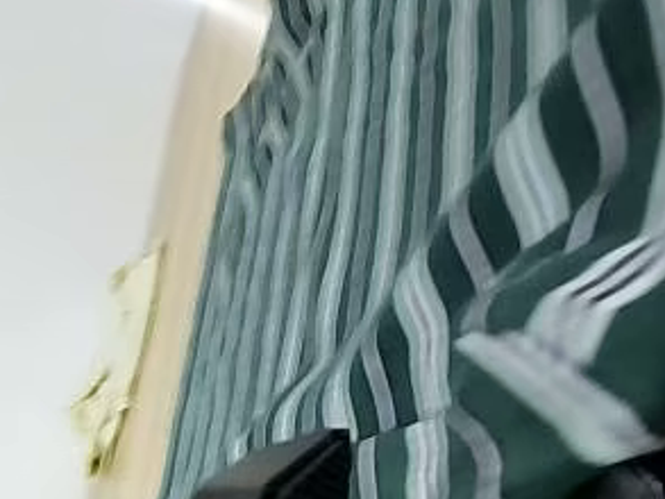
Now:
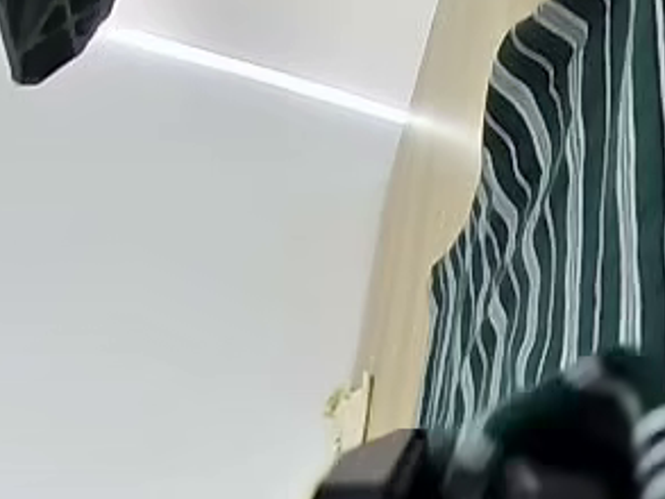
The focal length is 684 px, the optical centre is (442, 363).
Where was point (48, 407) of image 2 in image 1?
out of view
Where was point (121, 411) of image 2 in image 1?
out of view
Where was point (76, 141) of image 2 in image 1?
out of view
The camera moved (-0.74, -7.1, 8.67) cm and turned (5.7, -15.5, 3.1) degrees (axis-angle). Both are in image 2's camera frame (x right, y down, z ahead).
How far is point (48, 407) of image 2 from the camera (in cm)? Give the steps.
In image 1: out of view, so can't triangulate
Depth ≈ 66.1 cm
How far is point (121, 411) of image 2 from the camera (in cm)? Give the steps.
In image 1: out of view, so can't triangulate
Depth ≈ 68.2 cm
